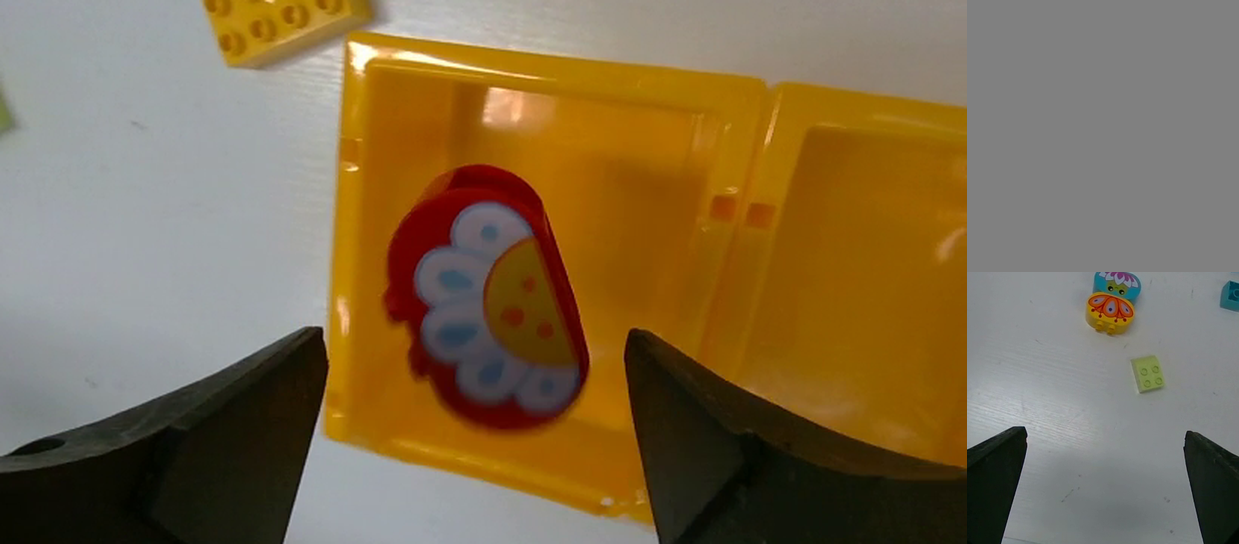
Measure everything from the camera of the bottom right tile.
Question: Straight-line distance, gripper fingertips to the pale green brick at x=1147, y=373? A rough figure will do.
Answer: That's about 0.24 metres.

